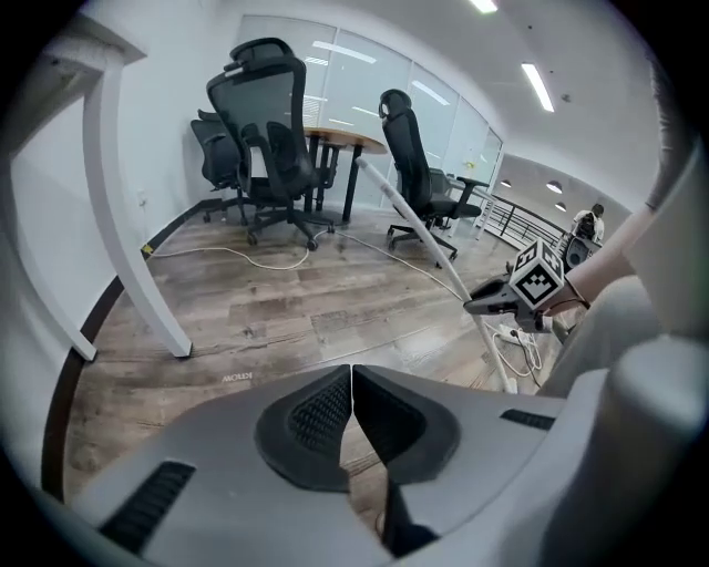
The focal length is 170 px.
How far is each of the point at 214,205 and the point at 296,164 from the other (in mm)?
1608

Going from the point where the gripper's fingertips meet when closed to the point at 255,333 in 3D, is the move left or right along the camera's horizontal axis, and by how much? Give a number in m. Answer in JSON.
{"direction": "left", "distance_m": 0.324}

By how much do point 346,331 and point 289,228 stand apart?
102.0 centimetres

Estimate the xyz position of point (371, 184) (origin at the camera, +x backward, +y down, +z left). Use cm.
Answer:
(-216.9, -145.8, -29.2)

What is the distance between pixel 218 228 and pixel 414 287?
4.830 feet

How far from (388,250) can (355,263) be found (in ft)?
1.215

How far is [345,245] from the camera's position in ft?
3.765

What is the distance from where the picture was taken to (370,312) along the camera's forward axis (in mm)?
675

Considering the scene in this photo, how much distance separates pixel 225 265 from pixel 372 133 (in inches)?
90.04

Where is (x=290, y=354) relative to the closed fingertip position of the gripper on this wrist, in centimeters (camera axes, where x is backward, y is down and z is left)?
(-36.3, 15.6, 19.1)

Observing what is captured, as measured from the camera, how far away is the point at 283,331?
531 millimetres

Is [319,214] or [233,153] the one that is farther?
[319,214]

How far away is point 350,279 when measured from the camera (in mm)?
833

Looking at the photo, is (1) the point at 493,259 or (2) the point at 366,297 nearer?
(2) the point at 366,297

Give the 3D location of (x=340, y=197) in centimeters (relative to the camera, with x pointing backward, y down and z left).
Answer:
(-216.5, -123.3, 14.6)

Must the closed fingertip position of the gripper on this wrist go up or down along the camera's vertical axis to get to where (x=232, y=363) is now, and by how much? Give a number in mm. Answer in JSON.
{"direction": "down", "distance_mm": 173}

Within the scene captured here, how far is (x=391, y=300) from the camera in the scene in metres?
0.758

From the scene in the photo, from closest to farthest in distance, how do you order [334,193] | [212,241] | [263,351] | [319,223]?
[263,351] → [212,241] → [319,223] → [334,193]

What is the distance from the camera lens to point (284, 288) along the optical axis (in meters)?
0.695

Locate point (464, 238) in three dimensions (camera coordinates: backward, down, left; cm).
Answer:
(-218.7, -71.6, -170.2)

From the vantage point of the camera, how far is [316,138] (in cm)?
105.4

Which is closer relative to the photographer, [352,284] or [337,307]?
[337,307]

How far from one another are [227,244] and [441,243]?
5.255 ft

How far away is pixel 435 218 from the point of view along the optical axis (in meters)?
1.204

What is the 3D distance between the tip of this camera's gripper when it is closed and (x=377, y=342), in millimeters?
483

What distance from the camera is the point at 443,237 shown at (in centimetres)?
190.6

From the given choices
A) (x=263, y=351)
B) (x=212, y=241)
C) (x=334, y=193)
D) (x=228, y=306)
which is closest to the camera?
(x=263, y=351)
